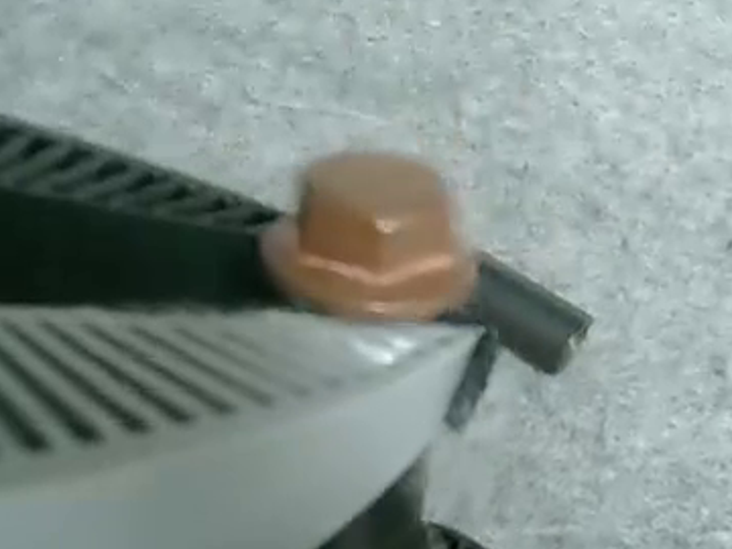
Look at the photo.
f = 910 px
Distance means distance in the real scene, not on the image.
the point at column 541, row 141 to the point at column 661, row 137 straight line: 4 centimetres
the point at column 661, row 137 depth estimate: 30 centimetres
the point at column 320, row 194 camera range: 8 centimetres
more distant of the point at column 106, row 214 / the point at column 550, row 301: The point at column 550, row 301
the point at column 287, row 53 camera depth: 30 centimetres
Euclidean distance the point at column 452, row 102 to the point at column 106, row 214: 22 centimetres
